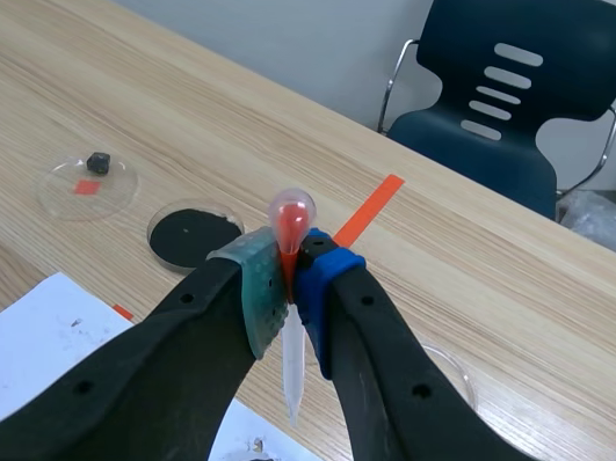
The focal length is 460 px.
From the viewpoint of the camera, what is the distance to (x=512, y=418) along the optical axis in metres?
0.36

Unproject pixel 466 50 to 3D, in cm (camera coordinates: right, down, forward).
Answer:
(35.7, -40.6, 100.3)

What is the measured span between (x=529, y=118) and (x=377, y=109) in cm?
41.1

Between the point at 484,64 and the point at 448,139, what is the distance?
19.1cm

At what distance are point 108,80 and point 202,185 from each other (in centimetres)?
22.7

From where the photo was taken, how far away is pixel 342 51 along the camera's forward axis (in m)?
1.16

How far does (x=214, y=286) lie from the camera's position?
9.1 centimetres

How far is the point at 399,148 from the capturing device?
0.58m

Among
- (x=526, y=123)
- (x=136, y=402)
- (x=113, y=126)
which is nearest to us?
(x=136, y=402)

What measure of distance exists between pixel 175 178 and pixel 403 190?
25.5cm

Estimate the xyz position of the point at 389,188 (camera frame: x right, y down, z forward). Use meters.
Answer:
(0.095, -0.049, 0.528)

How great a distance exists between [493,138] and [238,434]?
3.400ft

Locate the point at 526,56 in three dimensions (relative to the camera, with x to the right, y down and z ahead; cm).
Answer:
(48.5, -39.0, 98.3)

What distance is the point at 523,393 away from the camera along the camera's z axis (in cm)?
37.9

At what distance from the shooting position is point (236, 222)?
0.46 metres

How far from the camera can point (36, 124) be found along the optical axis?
520 mm

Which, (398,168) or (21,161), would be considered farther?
(398,168)

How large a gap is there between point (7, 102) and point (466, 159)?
2.973 ft

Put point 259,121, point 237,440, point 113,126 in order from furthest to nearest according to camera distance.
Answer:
point 259,121
point 113,126
point 237,440

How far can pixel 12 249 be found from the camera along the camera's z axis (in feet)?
1.34

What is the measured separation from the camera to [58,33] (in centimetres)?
65.2

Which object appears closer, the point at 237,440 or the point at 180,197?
the point at 237,440

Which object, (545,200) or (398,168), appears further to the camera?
(545,200)
